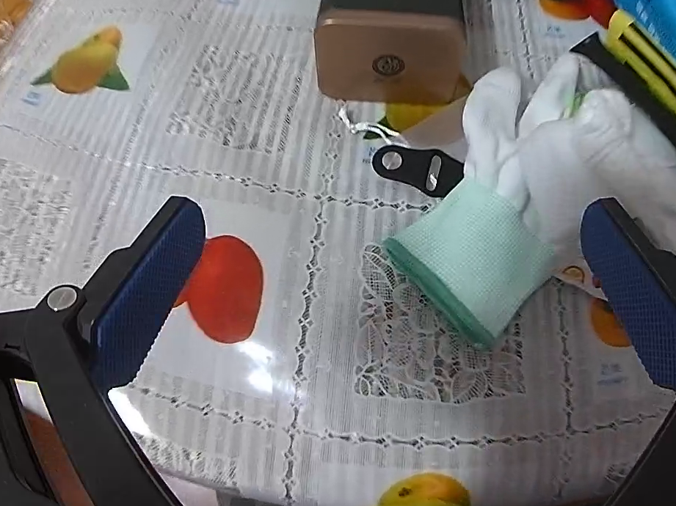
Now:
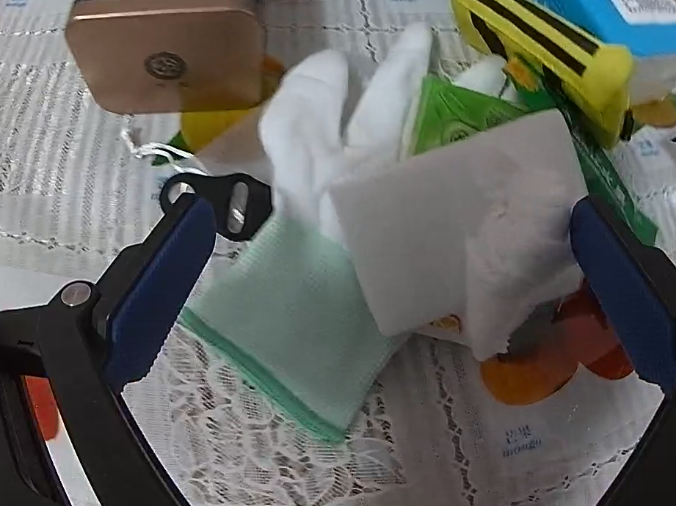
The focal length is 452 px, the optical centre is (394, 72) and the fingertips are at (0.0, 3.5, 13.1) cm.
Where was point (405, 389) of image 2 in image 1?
[535, 319]
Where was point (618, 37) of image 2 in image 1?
out of view
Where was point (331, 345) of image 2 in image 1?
[494, 279]
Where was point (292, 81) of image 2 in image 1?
[482, 86]
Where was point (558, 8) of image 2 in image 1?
[672, 52]
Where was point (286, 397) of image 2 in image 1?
[459, 314]
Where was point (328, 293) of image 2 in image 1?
[497, 241]
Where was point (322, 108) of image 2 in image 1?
[505, 109]
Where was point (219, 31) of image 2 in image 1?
[436, 44]
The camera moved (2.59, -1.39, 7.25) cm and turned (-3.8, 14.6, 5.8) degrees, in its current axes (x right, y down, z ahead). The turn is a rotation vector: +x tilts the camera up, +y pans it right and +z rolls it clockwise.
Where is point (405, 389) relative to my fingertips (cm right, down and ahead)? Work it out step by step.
Same point in image 1: (535, 319)
Lens distortion: too large to triangulate
Estimated depth ≈ 13.7 cm
Right of the camera ≈ 0.4 cm
Down from the camera ≈ 11.7 cm
Offset = (right, down, depth) − fingertips = (0.4, 11.7, 13.7) − (0.0, 3.5, 13.1) = (0.4, 8.2, 0.6) cm
Between the fingers? no
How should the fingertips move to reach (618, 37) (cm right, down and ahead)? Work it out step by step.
Same point in image 1: out of view, so can't triangulate
Estimated depth ≈ 20.2 cm
Right of the camera ≈ 11.0 cm
Down from the camera ≈ -1.8 cm
Offset = (right, down, depth) − fingertips = (11.0, -1.8, 20.2) − (0.0, 3.5, 13.1) = (11.0, -5.3, 7.1) cm
Between the fingers? no
